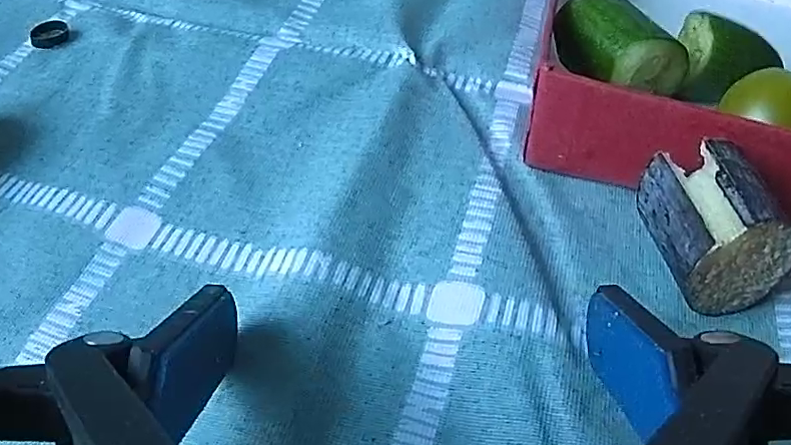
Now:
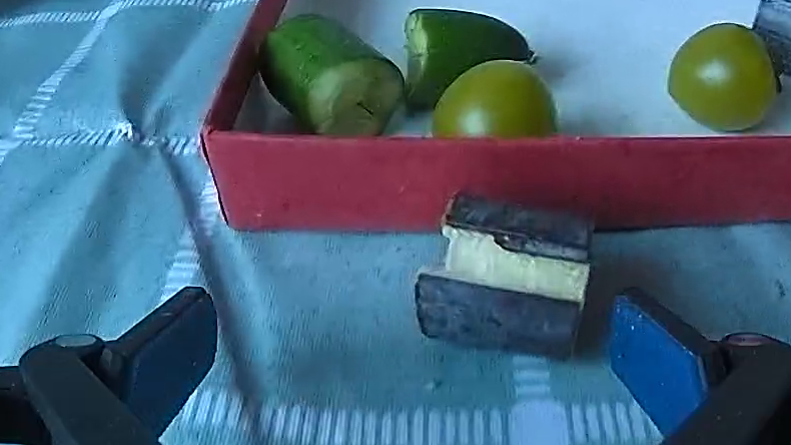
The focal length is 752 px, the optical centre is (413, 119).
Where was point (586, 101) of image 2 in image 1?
out of view
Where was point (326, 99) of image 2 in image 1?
[629, 68]
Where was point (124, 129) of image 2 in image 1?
[406, 55]
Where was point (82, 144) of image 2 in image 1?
[362, 60]
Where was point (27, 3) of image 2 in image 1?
out of view
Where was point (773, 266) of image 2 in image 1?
out of view
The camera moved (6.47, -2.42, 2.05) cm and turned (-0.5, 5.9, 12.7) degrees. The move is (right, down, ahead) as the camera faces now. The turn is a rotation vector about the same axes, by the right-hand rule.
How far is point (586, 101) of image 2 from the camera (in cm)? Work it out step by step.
Match in image 1: out of view, so can't triangulate
Depth by eye ≈ 25.1 cm
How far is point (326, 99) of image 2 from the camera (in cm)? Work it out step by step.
Match in image 1: (629, 68)
Lens distortion: small
Corrected for the turn = (629, 68) rotated by (0.5, -5.9, -12.7) degrees = (531, 26)
Parallax in x = 531 − 326 = 205 px
Pixels from centre = 531 − 413 = 118 px
Depth = (focal length × move right − pixels from centre × move ahead) ÷ parallax = (752 × 6.47 − 118 × 2.05) ÷ 205 = (4865.44 − 241.9) ÷ 205 = 4623.54 ÷ 205 = 22.6 cm
